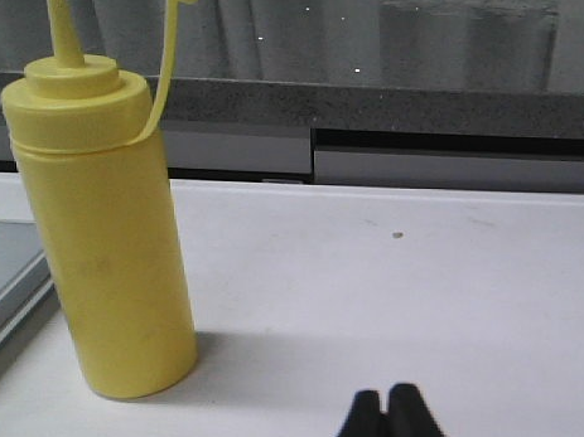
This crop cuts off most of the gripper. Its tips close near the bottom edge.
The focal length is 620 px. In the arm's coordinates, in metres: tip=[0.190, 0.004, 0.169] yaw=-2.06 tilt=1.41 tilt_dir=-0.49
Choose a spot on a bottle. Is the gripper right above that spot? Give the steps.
Bottle: pixel (82, 119)
Spot straight below the gripper: below the picture
Gap right in the picture ≈ -0.128 m
Gap up in the picture ≈ 0.166 m
Picture right, in the arm's axes = (cos(yaw), sin(yaw)) = (cos(-2.06), sin(-2.06)) = (-0.470, -0.883)
Picture up, in the arm's axes = (-sin(yaw), cos(yaw)) = (0.883, -0.470)
Move = gap right × picture right + gap up × picture up = -0.128 × (-0.470, -0.883) + 0.166 × (0.883, -0.470) = (0.207, 0.035) m
Target = tip + move = (0.190, 0.004) + (0.207, 0.035) = (0.397, 0.039) m
Distance to move = √(0.207² + 0.035²) = 0.210 m
Lined up (within 0.02 m)? 0.210 ≥ 0.02, so no
